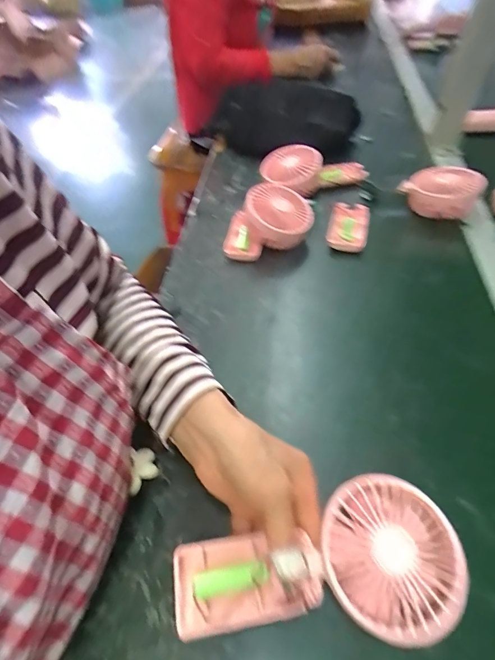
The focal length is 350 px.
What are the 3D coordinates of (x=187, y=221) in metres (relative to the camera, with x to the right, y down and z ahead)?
(-0.093, -0.168, 0.540)

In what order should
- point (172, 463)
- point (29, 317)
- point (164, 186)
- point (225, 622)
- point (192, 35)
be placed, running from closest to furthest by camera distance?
point (29, 317) → point (225, 622) → point (172, 463) → point (192, 35) → point (164, 186)

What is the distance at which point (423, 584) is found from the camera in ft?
0.705

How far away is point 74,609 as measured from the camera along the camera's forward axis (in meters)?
0.217

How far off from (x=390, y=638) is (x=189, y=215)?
52.6 cm

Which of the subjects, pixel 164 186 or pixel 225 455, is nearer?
pixel 225 455

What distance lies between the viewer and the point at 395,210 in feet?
1.731

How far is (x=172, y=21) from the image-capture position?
789 millimetres

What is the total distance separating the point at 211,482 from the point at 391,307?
0.312 m

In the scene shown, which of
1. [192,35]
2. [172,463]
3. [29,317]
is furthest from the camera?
[192,35]

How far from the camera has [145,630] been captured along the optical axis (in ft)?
0.805

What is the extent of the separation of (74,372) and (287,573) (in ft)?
0.594

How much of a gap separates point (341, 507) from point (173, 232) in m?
1.171

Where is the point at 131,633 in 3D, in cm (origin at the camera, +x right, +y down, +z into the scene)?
(-8.2, 21.4, 24.5)

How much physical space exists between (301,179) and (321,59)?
52.7cm

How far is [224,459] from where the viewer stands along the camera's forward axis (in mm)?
237

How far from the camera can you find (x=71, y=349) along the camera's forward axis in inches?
7.95

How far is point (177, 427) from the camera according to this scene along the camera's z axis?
0.881 feet

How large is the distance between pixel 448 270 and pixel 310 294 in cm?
17.1

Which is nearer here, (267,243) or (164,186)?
(267,243)

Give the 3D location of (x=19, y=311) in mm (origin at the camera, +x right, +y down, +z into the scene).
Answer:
(-111, -9, 168)

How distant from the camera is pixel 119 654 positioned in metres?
0.238

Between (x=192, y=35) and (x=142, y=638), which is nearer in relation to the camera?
(x=142, y=638)
